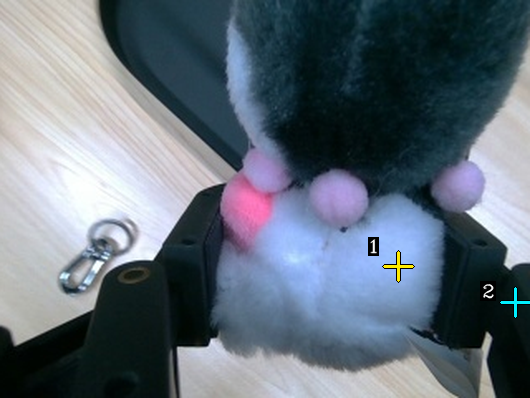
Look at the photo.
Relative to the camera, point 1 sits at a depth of 8.1 centimeters.
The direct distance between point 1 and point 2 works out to 2.4 centimeters.
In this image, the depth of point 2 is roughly 6.5 centimeters.
